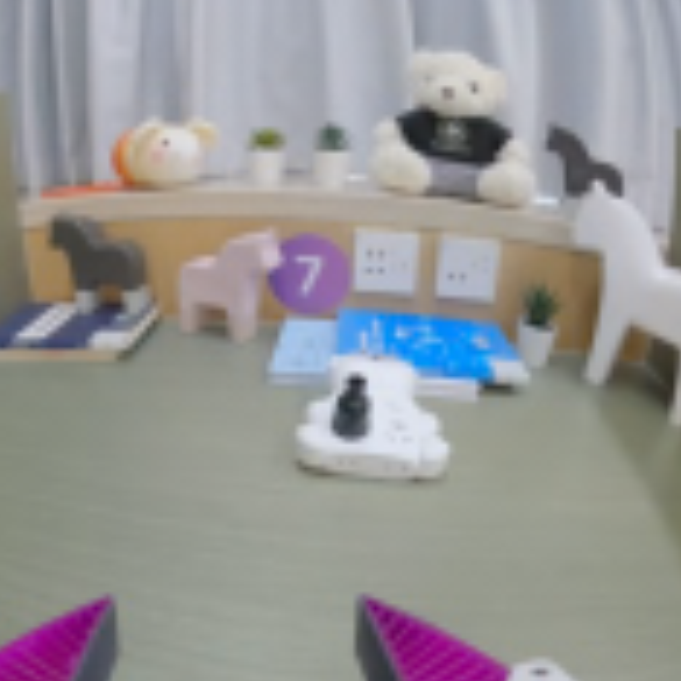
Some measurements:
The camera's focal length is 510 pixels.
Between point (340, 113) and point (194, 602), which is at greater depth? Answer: point (340, 113)
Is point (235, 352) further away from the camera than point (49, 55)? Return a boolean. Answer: false
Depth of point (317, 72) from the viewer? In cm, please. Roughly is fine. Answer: 104
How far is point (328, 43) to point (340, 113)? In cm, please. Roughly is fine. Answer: 16
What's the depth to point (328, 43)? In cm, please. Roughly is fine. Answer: 93
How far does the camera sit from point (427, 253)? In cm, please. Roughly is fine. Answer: 70
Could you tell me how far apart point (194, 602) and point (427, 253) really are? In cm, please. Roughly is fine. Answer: 54
